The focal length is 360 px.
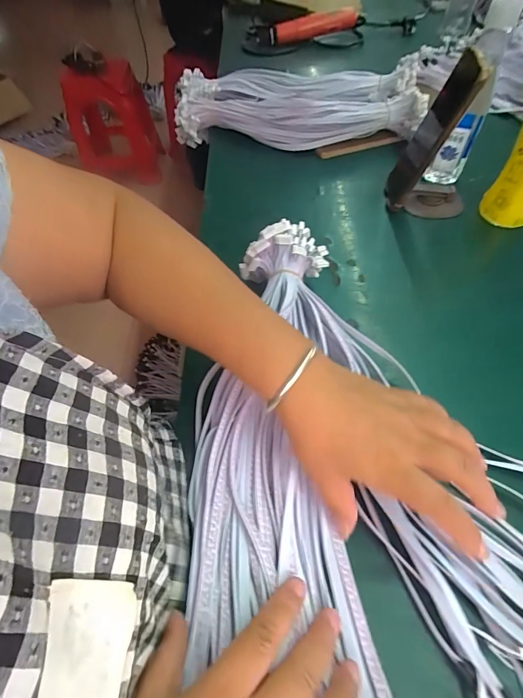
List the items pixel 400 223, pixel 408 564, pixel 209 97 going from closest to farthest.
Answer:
pixel 408 564, pixel 400 223, pixel 209 97

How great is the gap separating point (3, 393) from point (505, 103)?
2.729 ft

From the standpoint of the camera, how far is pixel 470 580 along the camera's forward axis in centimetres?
24.3

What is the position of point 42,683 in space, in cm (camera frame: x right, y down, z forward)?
(-7.1, 10.9, 11.9)

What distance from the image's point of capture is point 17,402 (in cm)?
14.8

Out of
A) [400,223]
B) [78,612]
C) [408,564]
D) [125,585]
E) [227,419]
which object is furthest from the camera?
[400,223]

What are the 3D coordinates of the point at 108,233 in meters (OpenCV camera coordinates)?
(-0.111, -0.084, 0.264)

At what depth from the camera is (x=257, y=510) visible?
26.2 cm

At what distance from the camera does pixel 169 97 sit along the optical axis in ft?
6.978

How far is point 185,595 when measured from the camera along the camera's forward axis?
0.772 ft

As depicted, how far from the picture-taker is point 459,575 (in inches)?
9.71

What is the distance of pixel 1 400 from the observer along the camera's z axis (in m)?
0.144

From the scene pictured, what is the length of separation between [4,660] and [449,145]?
1.999ft

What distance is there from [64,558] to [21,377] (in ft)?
0.242

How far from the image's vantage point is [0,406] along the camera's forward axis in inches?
5.63

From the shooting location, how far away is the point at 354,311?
39.4 centimetres

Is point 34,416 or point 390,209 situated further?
point 390,209

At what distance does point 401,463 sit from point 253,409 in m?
0.122

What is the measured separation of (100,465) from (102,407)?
0.030 metres

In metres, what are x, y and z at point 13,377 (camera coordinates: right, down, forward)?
(-0.102, 0.012, 0.150)

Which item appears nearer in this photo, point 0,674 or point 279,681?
point 0,674

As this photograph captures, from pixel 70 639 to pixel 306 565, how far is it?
0.161 meters

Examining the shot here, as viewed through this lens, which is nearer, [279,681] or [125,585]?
[125,585]
